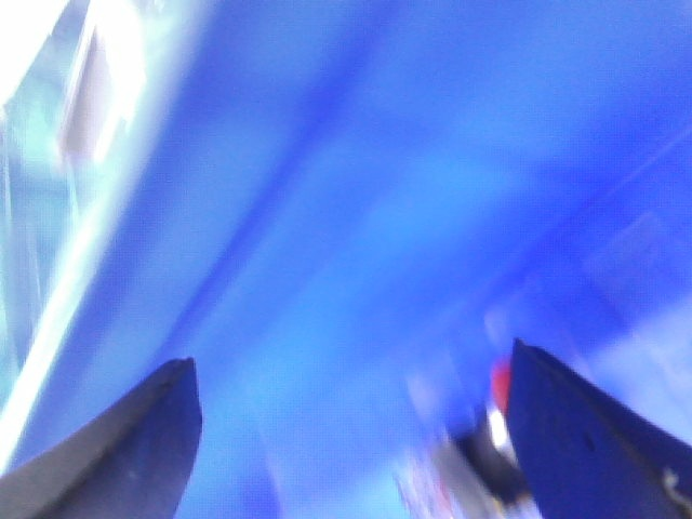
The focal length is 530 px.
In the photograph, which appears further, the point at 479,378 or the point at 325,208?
the point at 479,378

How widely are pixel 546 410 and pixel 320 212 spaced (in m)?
0.076

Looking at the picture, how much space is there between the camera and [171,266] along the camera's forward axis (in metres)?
0.145

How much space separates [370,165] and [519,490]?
5.28 inches

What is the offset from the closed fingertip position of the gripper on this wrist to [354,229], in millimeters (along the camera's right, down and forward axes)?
(0, -37, 44)

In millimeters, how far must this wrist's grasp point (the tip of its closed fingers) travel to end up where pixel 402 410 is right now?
163

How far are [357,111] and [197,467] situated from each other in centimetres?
26.7

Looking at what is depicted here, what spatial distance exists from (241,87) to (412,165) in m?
0.056

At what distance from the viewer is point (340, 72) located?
0.107m

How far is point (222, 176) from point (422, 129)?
0.050m

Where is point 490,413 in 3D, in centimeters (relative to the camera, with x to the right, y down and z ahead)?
(5.5, 6.2, 20.0)

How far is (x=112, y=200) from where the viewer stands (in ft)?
0.393

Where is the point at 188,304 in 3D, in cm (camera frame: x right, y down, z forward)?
(-4.7, 1.8, 16.4)

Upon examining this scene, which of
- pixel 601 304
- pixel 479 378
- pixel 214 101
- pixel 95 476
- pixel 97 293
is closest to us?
pixel 95 476

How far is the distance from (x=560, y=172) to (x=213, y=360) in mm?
140

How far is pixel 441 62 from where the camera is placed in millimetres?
114

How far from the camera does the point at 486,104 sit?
132 mm

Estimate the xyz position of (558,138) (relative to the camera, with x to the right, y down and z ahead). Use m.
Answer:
(0.063, -0.032, 0.157)

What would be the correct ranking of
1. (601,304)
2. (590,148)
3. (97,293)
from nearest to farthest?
(97,293)
(590,148)
(601,304)

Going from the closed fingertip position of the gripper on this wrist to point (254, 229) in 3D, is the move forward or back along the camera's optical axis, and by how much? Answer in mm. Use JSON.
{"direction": "forward", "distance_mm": 27}

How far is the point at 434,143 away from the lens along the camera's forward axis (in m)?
0.138

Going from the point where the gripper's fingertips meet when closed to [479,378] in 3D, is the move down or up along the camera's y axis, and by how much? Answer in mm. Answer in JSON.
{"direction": "down", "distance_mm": 27}

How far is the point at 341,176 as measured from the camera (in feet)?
0.448

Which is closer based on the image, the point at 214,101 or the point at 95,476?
the point at 95,476

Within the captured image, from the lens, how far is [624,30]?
127 mm

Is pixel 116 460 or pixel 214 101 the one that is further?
pixel 214 101

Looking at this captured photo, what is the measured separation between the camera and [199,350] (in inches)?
7.51
